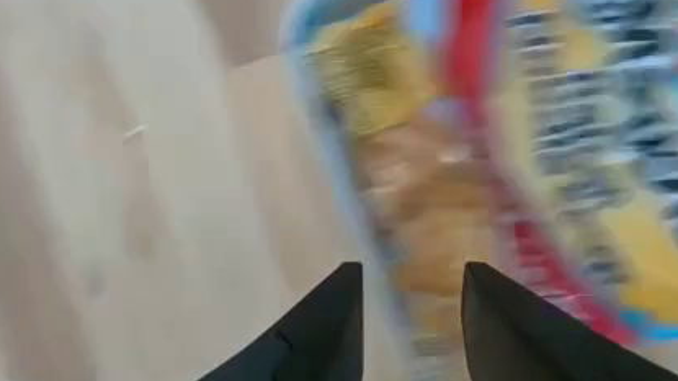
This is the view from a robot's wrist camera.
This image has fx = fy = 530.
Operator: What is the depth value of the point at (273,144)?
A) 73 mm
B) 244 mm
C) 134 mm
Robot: B) 244 mm
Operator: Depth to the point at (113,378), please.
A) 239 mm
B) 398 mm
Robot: A) 239 mm
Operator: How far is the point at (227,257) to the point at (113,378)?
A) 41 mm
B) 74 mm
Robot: B) 74 mm
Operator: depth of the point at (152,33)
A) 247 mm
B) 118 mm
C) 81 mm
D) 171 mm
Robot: A) 247 mm
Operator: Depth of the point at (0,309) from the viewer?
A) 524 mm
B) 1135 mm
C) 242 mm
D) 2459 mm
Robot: C) 242 mm
